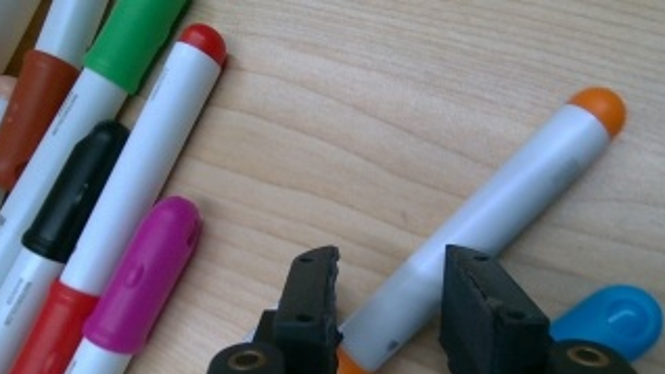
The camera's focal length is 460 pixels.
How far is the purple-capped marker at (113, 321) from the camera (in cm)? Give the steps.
True span ≈ 1.6 cm
Endpoints: (94, 311), (145, 339)
Span in the image = √((145 - 94)² + (339 - 311)²) = 58 px
Depth = focal length × true span / span in the image = 460 × 1.6 / 58 = 12.7 cm
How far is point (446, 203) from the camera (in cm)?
12.5
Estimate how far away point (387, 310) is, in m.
0.113
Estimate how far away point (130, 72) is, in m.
0.147
